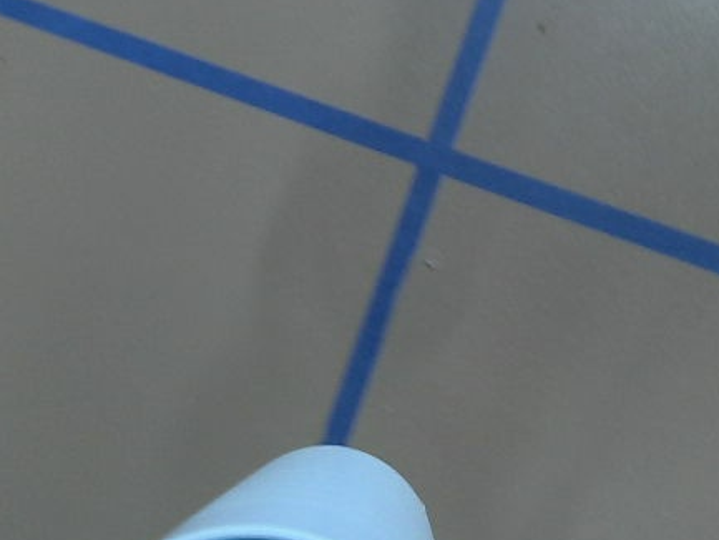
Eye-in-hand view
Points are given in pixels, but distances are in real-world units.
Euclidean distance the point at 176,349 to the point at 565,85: 17.7 cm.
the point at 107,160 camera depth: 30.3 cm.
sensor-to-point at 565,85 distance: 27.6 cm.
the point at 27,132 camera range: 30.8 cm.
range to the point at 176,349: 30.0 cm.
